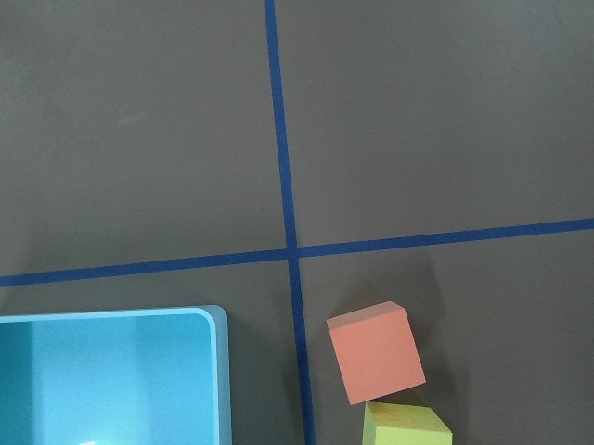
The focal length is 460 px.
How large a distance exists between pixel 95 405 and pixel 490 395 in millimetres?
355

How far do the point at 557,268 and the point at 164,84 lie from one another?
1.335 ft

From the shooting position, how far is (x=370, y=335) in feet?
1.154

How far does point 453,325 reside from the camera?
1.354 ft

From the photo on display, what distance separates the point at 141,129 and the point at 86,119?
5.4 cm

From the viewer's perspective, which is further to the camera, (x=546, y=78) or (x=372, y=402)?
(x=546, y=78)

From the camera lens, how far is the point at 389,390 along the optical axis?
350 millimetres

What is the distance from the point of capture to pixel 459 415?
40.6cm

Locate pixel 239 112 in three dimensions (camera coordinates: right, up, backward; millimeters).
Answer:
(-92, 104, -430)

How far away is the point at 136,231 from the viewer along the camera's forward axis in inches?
16.54

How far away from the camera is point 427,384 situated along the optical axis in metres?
0.408

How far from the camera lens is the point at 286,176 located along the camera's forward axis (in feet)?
1.394

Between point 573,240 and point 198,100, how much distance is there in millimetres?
375

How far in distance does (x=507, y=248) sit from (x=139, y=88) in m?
0.378

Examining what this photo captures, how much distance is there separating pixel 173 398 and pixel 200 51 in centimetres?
32.4

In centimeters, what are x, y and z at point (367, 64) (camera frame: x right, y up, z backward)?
(2.8, 15.1, -43.3)

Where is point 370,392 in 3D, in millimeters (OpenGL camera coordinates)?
(26, -132, -350)

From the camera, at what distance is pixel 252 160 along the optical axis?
426 millimetres

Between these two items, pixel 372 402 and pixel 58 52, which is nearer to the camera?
pixel 372 402

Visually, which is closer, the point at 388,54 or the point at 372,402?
the point at 372,402

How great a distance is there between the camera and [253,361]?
410mm
